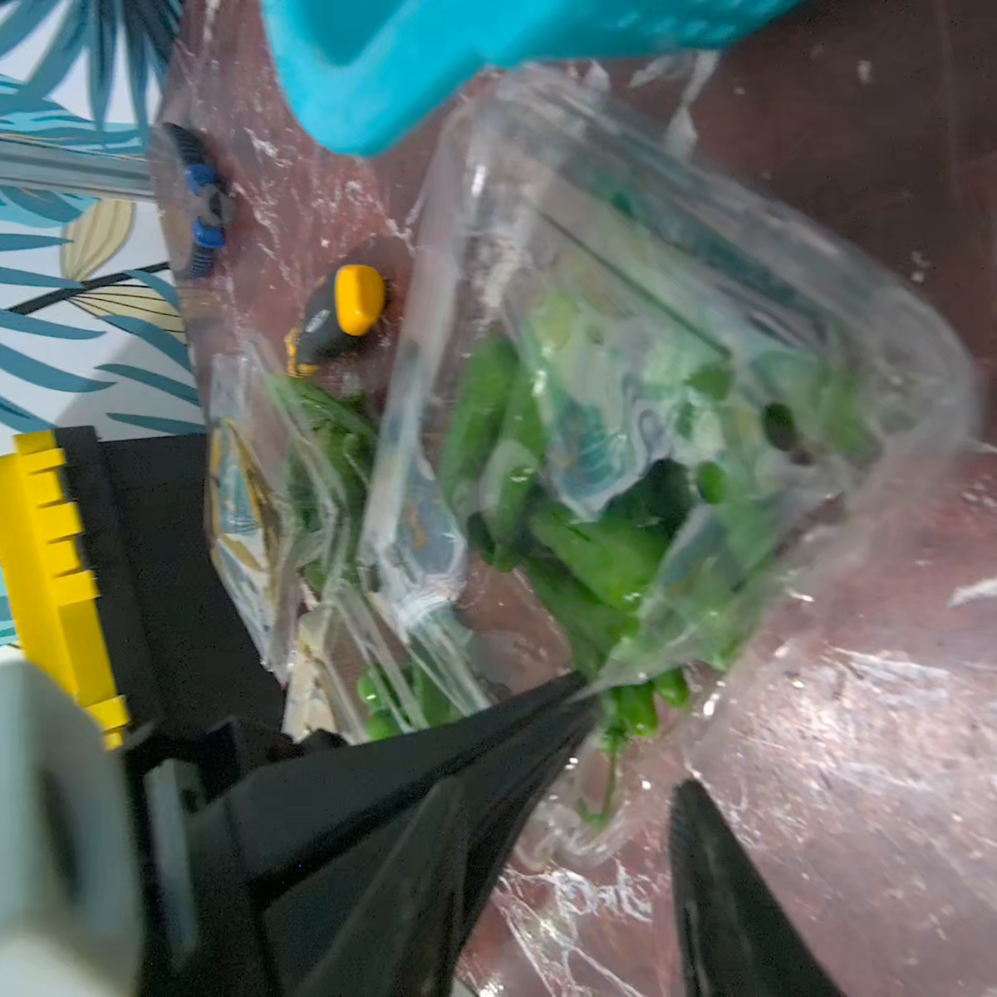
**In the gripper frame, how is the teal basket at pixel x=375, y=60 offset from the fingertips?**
31 mm to the left; 105 mm up; 44 mm forward

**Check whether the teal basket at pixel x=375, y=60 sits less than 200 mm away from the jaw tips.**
Yep

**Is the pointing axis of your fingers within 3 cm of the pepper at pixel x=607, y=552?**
Yep

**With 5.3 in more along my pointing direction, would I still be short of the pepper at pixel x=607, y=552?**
Nope

